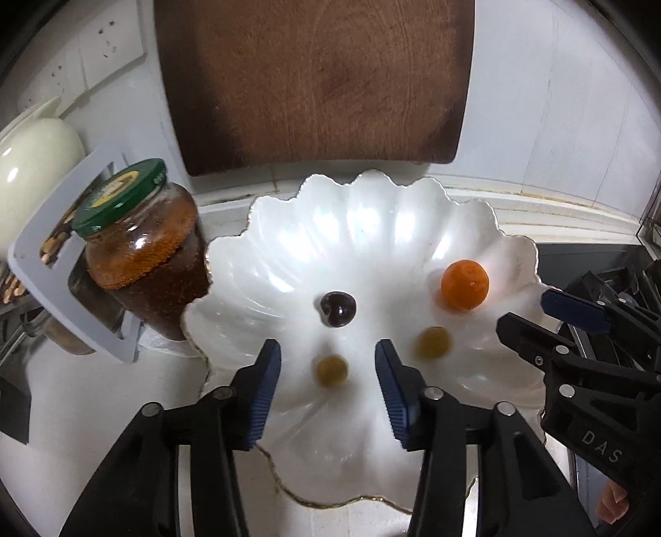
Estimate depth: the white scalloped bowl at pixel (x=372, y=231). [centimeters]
26.1 cm
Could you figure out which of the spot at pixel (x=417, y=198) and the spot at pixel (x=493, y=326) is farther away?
the spot at pixel (x=417, y=198)
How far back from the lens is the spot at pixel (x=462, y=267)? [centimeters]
19.6 cm
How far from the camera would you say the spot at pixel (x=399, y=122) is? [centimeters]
18.5 cm
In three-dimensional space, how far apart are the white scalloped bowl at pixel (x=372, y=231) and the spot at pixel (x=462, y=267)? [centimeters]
10.3 cm
